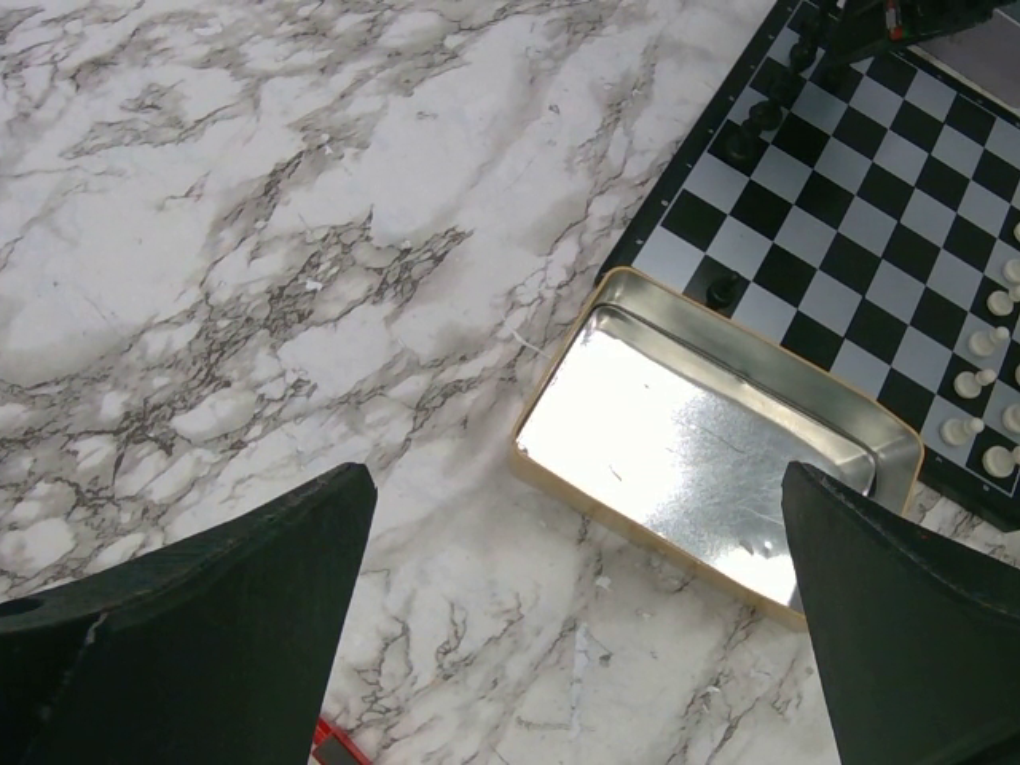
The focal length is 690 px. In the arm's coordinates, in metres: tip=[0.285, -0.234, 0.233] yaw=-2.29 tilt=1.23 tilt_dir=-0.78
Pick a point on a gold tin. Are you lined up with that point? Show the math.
Gold tin: at (694, 448)
Going straight down, the gripper lands at: (520, 574)
Error right in the image ≈ 0.092 m
Error up in the image ≈ 0.069 m
Image right, in the arm's axes = (cos(yaw), sin(yaw)) = (cos(-2.29), sin(-2.29)) = (-0.659, -0.752)
Image up, in the arm's axes = (-sin(yaw), cos(yaw)) = (0.752, -0.659)
Move = error right * image right + error up * image up = 0.092 * (-0.659, -0.752) + 0.069 * (0.752, -0.659) = (-0.009, -0.115) m
Goal = tip + move = (0.285, -0.234) + (-0.009, -0.115) = (0.276, -0.349) m
Distance to move = sqrt((-0.009)^2 + (-0.115)^2) = 0.115 m
Lined up (within 0.02 m)? 0.115 >= 0.02, so no
